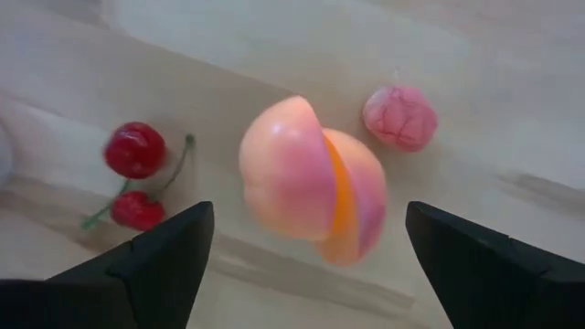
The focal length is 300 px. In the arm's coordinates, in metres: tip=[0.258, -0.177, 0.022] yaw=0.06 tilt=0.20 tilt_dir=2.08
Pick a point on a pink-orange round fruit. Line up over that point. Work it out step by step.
Pink-orange round fruit: at (312, 183)
Spot straight below the gripper: (319, 215)
Offset right in the image ≈ -0.003 m
Offset up in the image ≈ 0.013 m
Image right, in the arm's axes = (cos(yaw), sin(yaw)) = (cos(0.06), sin(0.06)) = (0.998, 0.060)
Image up, in the arm's axes = (-sin(yaw), cos(yaw)) = (-0.060, 0.998)
Move = offset right × image right + offset up × image up = -0.003 × (0.998, 0.060) + 0.013 × (-0.060, 0.998) = (-0.004, 0.013) m
Goal = tip + move = (0.258, -0.177) + (-0.004, 0.013) = (0.254, -0.164) m
Length of the move = √((-0.004)² + 0.013²) = 0.014 m
Lined up before the move (within 0.02 m)? 0.014 < 0.02, so yes
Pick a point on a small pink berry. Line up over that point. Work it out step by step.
Small pink berry: at (400, 116)
Spot straight below the gripper: (319, 215)
Offset right in the image ≈ 0.029 m
Offset up in the image ≈ 0.036 m
Image right, in the arm's axes = (cos(yaw), sin(yaw)) = (cos(0.06), sin(0.06)) = (0.998, 0.060)
Image up, in the arm's axes = (-sin(yaw), cos(yaw)) = (-0.060, 0.998)
Move = offset right × image right + offset up × image up = 0.029 × (0.998, 0.060) + 0.036 × (-0.060, 0.998) = (0.027, 0.038) m
Goal = tip + move = (0.258, -0.177) + (0.027, 0.038) = (0.285, -0.139) m
Length of the move = √(0.027² + 0.038²) = 0.047 m
Lined up before the move (within 0.02 m)? 0.047 ≥ 0.02, so no
